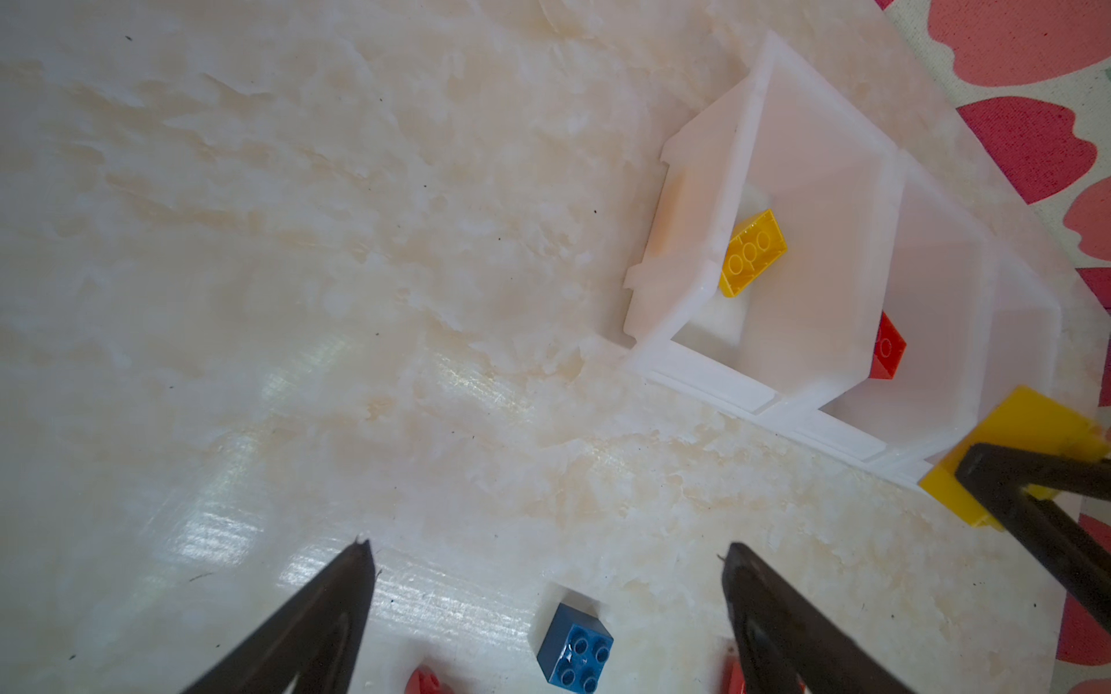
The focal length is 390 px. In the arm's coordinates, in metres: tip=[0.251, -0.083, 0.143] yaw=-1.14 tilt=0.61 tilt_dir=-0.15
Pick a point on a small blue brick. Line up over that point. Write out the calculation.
Small blue brick: at (573, 656)
Spot straight below the gripper: (457, 446)
Gap right in the picture ~ 0.063 m
Gap up in the picture ~ -0.114 m
Picture right, in the arm's axes = (cos(yaw), sin(yaw)) = (cos(-1.14), sin(-1.14)) = (0.418, -0.909)
Picture up, in the arm's axes = (-sin(yaw), cos(yaw)) = (0.909, 0.418)
Move = gap right * picture right + gap up * picture up = 0.063 * (0.418, -0.909) + (-0.114) * (0.909, 0.418) = (-0.077, -0.105) m
Goal = tip + move = (0.251, -0.083) + (-0.077, -0.105) = (0.174, -0.188) m
Length of the move = sqrt((-0.077)**2 + (-0.105)**2) = 0.130 m
Lined up already (within 0.02 m)? 0.130 >= 0.02, so no
